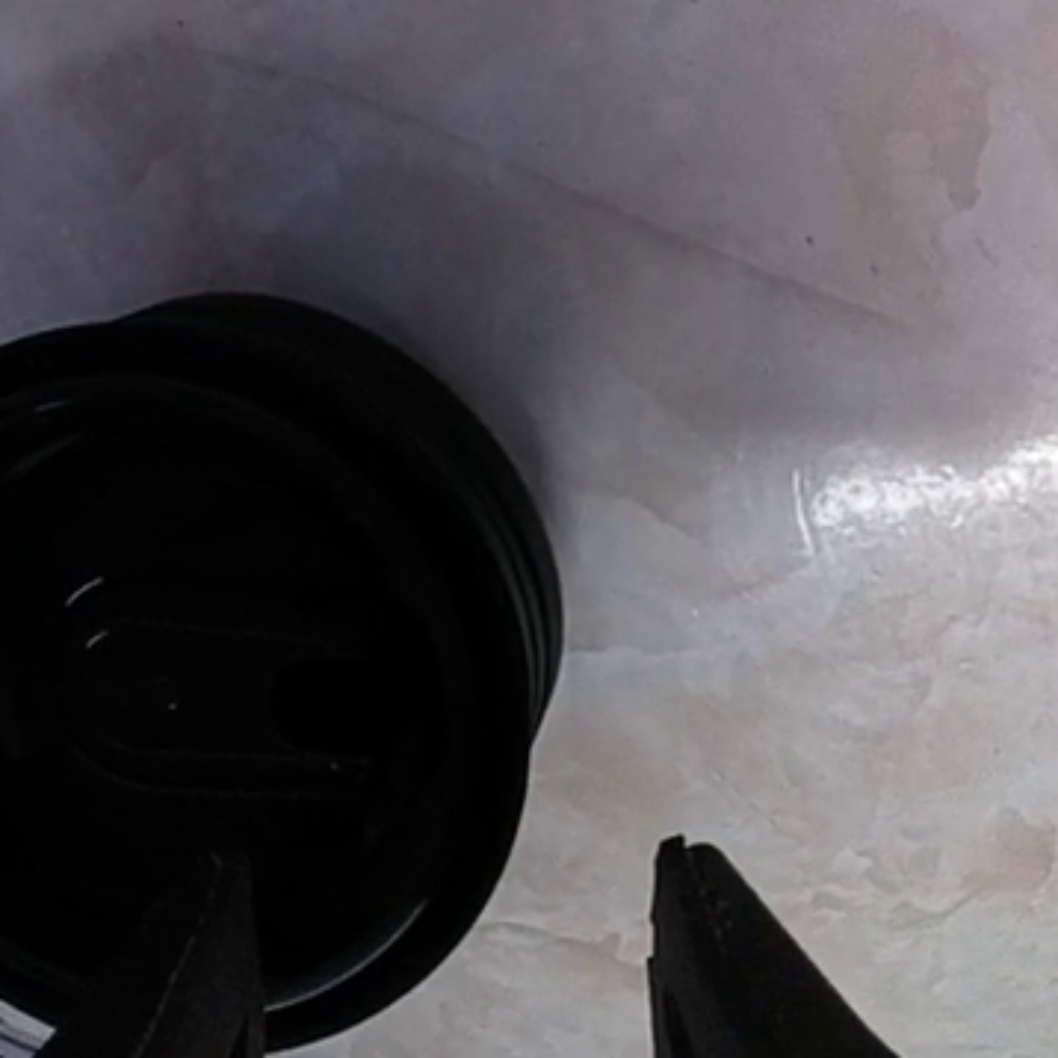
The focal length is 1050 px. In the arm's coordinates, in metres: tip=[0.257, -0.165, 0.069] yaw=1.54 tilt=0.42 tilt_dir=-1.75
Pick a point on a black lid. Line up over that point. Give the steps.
Black lid: at (190, 577)
Going straight down, the gripper lands at: (518, 778)
Error right in the image ≈ -0.050 m
Error up in the image ≈ 0.007 m
Image right, in the arm's axes = (cos(yaw), sin(yaw)) = (cos(1.54), sin(1.54)) = (0.031, 1.000)
Image up, in the arm's axes = (-sin(yaw), cos(yaw)) = (-1.000, 0.031)
Move = error right × image right + error up × image up = -0.050 × (0.031, 1.000) + 0.007 × (-1.000, 0.031) = (-0.009, -0.050) m
Target = tip + move = (0.257, -0.165) + (-0.009, -0.050) = (0.248, -0.215) m
Distance to move = √((-0.009)² + (-0.050)²) = 0.051 m
Lined up before the move (within 0.02 m)? 0.051 ≥ 0.02, so no
